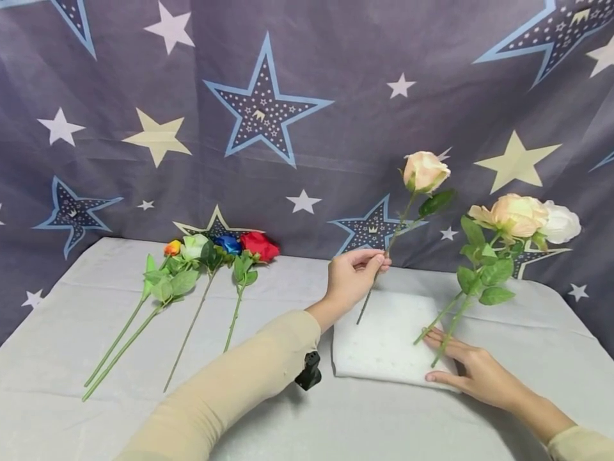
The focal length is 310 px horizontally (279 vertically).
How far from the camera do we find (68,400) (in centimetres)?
40.3

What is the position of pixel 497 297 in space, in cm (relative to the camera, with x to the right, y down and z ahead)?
(26.4, 10.4, 45.1)

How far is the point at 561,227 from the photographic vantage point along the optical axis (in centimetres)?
50.9

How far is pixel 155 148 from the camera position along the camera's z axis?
0.528 metres

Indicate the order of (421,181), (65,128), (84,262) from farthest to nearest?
(84,262), (65,128), (421,181)

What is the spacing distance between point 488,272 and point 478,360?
14.2cm

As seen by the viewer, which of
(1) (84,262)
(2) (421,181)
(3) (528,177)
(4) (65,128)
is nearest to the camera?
(2) (421,181)

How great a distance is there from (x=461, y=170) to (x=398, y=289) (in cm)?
27.5

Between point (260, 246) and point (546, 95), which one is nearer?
point (546, 95)

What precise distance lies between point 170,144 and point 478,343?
65.5 cm

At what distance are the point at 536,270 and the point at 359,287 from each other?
49.1 centimetres

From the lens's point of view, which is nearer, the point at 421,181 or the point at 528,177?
the point at 421,181

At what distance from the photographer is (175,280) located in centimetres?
55.4

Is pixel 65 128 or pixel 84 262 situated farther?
pixel 84 262

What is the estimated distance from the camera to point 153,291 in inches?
20.98

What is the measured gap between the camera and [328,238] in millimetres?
668

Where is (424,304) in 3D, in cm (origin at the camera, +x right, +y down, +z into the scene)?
(22.0, 15.5, 59.7)

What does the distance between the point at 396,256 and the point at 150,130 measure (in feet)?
1.828

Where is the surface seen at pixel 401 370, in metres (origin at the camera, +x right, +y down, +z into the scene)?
(0.144, 0.241, 0.490)

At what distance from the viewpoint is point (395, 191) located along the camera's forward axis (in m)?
0.578

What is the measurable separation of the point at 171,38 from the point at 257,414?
1.960 feet

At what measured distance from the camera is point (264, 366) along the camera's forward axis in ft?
1.088

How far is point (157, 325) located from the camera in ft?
1.673
